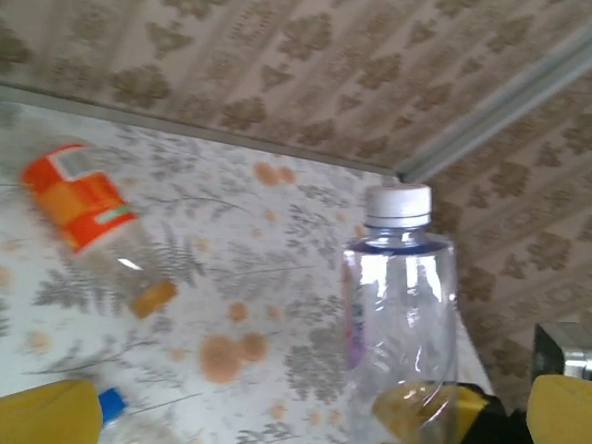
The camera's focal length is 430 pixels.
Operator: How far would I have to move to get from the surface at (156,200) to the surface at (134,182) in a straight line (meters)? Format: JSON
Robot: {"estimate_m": 0.029}
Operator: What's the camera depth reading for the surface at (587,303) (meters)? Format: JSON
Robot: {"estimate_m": 0.649}
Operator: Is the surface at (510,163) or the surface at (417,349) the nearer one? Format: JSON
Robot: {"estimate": "surface at (417,349)"}
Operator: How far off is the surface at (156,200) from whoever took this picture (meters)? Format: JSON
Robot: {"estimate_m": 0.454}
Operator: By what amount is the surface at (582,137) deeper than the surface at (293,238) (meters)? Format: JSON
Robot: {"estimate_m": 0.112}
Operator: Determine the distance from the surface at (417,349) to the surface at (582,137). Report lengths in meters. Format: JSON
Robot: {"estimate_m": 0.640}
